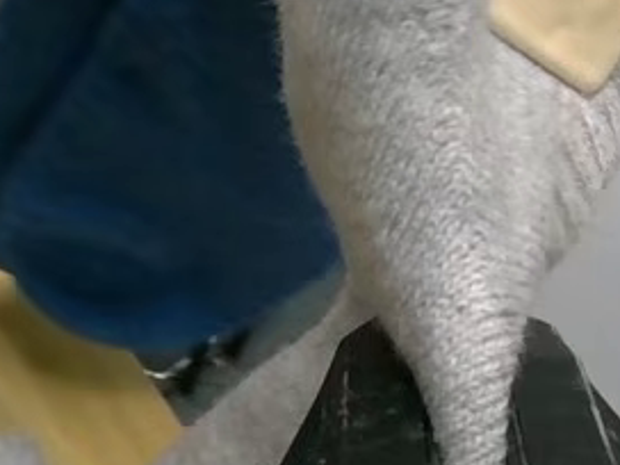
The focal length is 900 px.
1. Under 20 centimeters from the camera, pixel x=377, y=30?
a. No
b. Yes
b
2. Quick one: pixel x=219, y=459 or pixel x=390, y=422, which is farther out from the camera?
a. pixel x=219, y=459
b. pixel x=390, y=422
a
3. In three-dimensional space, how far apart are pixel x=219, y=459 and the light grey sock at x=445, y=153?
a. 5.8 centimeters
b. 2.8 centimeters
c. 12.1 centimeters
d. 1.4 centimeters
a
